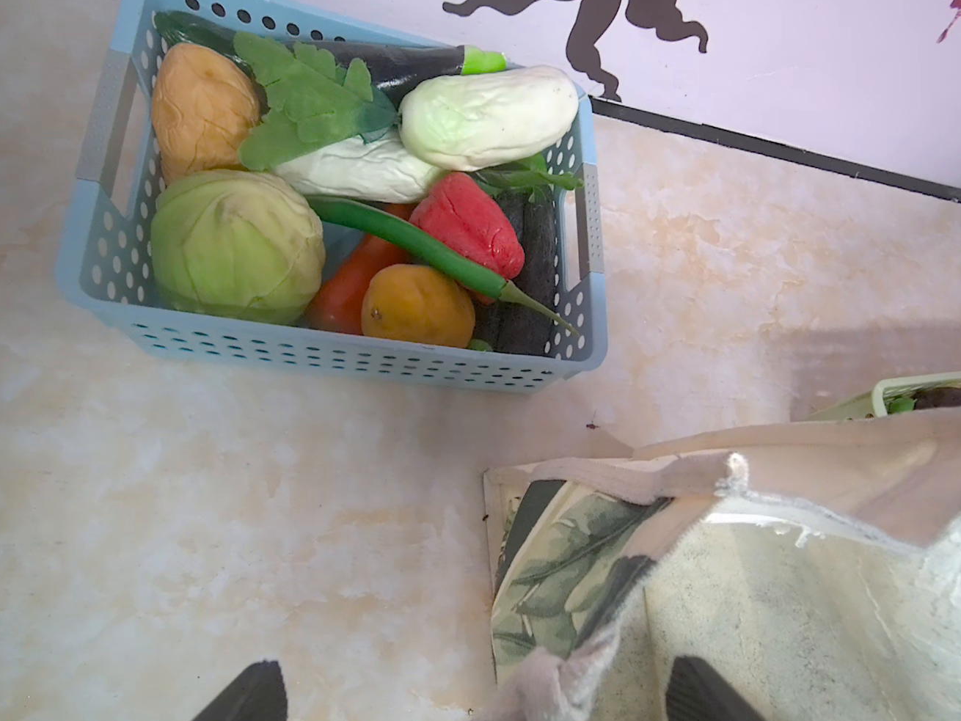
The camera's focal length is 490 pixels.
### Sweeping your gaze down the frame from its upper edge, which would you notice first, the slim green chilli or the tan potato?
The tan potato

### If the picture were reflected across its vertical centre line, is the red pepper at <469, 227> then to the right or left of the tan potato?
Left

### Which way should the camera pan to bring the tan potato to the middle of the frame: right or left?
Left

### If the round pale-green cabbage slid straight away from the gripper, which way would it move across this image, left or right?
Left

### For an observer opposite the camera and looking at it, does the red pepper at <469, 227> appear to the left of the round pale-green cabbage?
Yes

